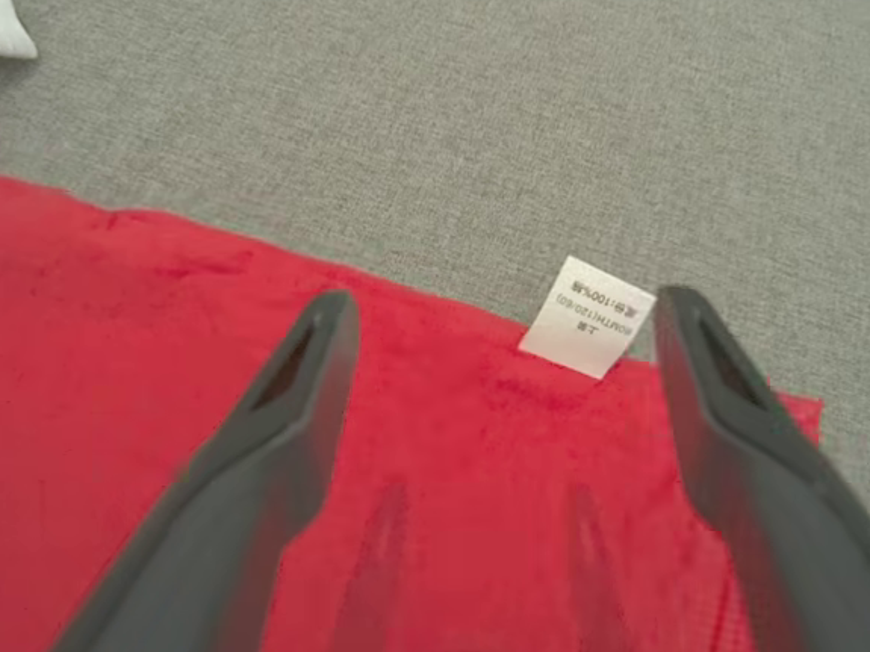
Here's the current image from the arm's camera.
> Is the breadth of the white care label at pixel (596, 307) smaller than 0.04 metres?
yep
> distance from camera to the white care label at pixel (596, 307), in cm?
19.6 centimetres
